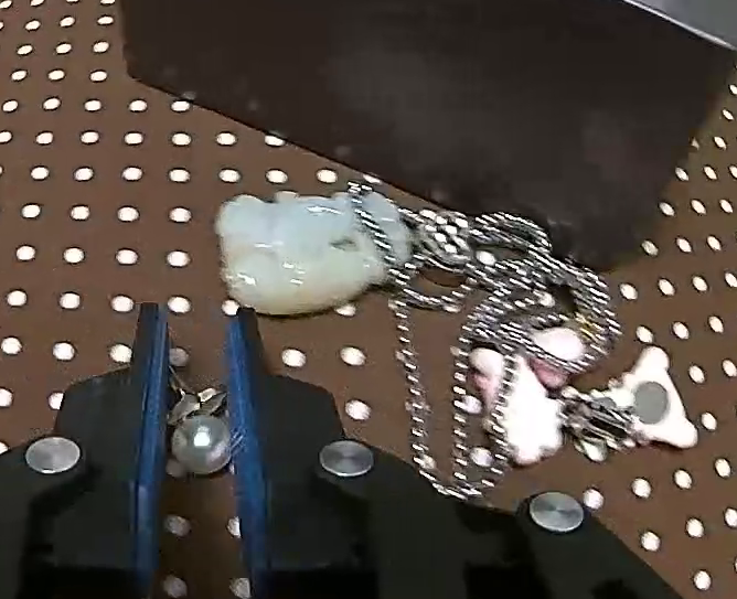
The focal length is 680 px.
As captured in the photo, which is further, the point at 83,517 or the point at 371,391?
the point at 371,391

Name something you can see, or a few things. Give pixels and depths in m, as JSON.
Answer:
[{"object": "dark box", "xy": [416, 36], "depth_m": 0.127}, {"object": "pearl earring", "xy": [201, 441], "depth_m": 0.123}, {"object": "pale pendant", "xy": [300, 257], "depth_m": 0.142}]

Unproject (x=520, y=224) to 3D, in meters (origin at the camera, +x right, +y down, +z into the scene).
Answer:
(0.035, -0.016, 0.155)

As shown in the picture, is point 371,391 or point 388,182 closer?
point 371,391

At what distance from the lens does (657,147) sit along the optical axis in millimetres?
127

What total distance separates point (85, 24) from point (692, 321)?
0.614 ft

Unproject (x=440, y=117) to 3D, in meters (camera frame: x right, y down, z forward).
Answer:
(0.016, -0.038, 0.142)

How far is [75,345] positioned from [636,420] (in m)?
0.117

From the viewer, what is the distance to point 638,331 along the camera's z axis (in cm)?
15.5

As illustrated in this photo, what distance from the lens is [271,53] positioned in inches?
5.66

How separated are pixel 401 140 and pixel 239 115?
4.4cm

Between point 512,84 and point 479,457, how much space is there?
0.237 feet

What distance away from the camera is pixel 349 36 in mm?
133

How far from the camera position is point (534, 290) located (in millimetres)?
153

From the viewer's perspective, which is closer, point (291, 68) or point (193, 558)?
point (193, 558)

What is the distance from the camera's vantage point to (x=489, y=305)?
14.9cm

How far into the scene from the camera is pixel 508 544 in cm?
8.0

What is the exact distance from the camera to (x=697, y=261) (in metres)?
0.169
